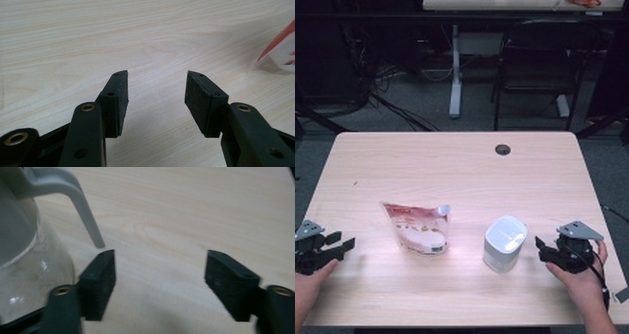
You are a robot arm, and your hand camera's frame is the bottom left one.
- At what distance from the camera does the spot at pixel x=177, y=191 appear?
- About 9.6 inches.
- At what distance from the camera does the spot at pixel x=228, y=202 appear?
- About 9.2 inches.
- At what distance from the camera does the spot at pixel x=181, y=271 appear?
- About 6.2 inches.
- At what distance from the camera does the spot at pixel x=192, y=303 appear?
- About 5.4 inches.
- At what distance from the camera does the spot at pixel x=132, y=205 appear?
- About 8.5 inches.
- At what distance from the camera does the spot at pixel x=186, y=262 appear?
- About 6.5 inches.
